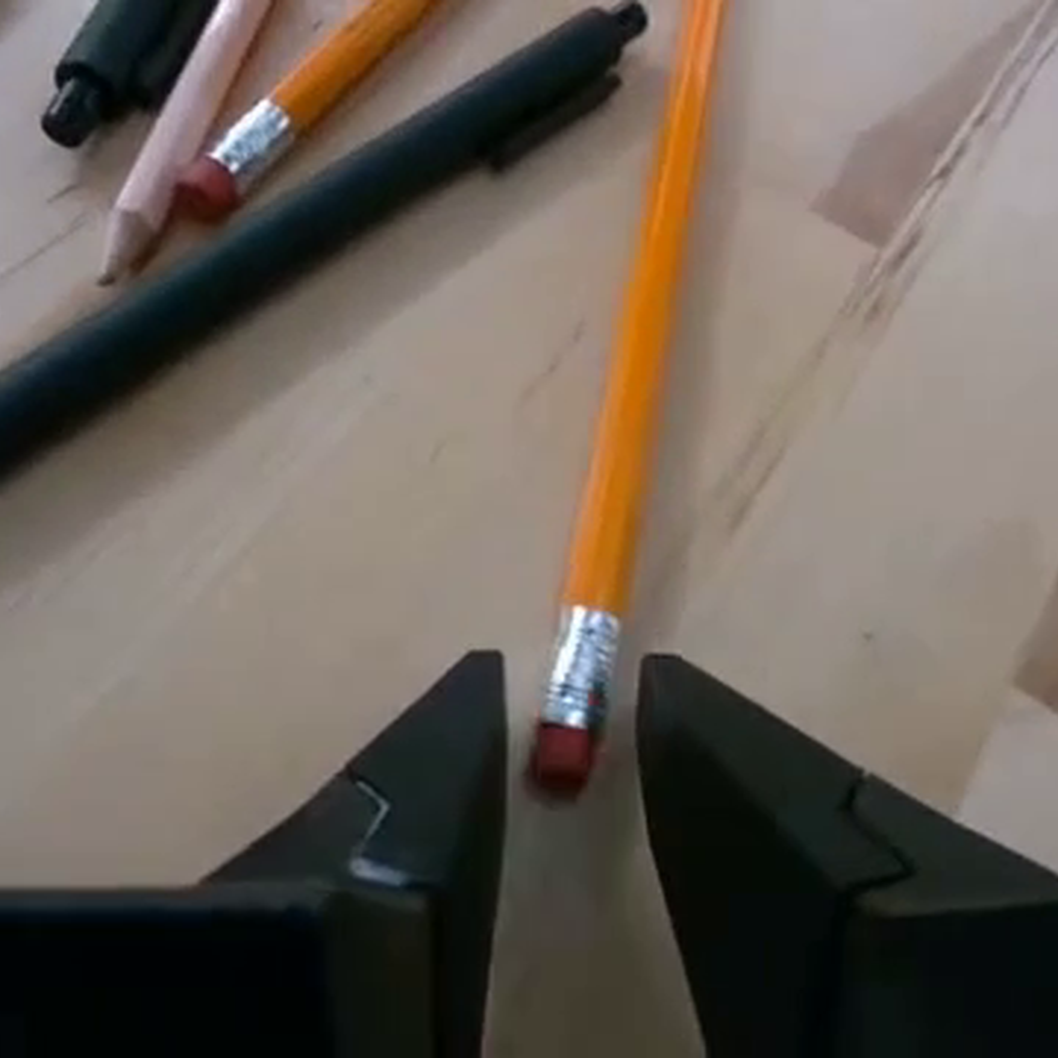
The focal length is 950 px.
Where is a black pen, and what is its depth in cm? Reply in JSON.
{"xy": [245, 251], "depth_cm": 13.2}
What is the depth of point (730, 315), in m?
0.14
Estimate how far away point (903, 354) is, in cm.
14.6
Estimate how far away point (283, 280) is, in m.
0.14
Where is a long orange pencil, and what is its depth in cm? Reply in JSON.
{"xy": [639, 383], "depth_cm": 13.3}
